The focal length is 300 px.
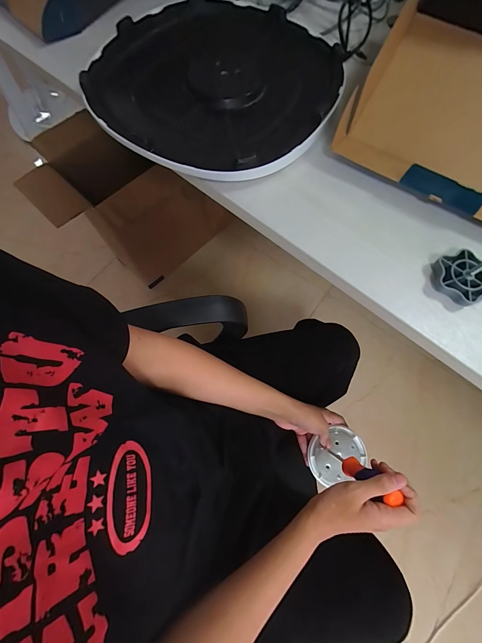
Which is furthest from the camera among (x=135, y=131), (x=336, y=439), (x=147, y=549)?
(x=336, y=439)

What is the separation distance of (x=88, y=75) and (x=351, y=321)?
1087 millimetres

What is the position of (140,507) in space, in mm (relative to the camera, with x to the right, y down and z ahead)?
(-105, 196, 324)

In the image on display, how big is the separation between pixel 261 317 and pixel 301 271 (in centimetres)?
27.0

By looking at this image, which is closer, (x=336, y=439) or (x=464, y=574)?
(x=336, y=439)

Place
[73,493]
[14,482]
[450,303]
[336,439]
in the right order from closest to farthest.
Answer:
[14,482] < [73,493] < [450,303] < [336,439]

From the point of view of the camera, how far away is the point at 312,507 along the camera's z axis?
0.38m

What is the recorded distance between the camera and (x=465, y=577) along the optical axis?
3.068ft

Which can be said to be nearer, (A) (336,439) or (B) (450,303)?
(B) (450,303)

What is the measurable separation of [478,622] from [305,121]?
1.42m

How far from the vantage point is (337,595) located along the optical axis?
482 millimetres

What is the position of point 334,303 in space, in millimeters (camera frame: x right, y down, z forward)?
(397, -79, 1233)

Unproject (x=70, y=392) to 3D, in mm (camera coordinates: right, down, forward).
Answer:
(-158, 65, 285)

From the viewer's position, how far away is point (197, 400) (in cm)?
45.9

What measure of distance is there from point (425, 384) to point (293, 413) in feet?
2.72

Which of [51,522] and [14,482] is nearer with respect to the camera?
[14,482]

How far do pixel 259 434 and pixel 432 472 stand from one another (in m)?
0.83

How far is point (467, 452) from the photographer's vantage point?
986 mm

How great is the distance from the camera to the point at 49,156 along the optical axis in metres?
0.88

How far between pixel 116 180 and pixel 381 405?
46.11 inches

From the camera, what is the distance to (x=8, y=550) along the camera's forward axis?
217 mm

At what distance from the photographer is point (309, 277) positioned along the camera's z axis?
125.6 centimetres

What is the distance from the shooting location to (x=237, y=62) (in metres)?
0.52
